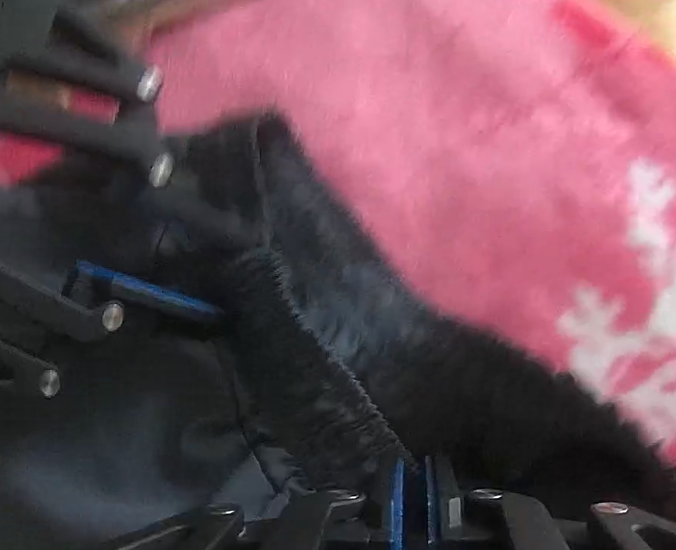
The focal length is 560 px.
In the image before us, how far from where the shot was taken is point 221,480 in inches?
6.11

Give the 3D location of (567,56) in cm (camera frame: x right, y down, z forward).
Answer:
(11.0, -11.2, 25.3)

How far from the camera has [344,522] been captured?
8.8 cm

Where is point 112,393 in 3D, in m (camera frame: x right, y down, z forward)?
(-0.080, 0.039, 0.186)

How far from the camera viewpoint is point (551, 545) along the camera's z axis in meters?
0.069

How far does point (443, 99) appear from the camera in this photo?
0.233 m

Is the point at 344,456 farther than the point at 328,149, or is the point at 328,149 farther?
the point at 328,149

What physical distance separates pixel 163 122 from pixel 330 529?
0.197 m

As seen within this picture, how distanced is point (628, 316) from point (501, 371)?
5.5 centimetres

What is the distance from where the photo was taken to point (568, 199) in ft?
0.675

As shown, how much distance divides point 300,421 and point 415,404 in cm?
4.1

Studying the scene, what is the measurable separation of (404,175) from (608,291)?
8.7cm

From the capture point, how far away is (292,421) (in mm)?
145

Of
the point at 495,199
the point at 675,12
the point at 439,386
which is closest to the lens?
the point at 439,386

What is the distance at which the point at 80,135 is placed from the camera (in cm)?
13.3

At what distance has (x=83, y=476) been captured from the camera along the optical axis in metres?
0.176

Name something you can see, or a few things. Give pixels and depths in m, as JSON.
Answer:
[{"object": "blanket", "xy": [571, 129], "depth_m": 0.226}, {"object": "waistband", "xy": [310, 373], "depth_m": 0.145}]

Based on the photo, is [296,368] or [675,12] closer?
[296,368]
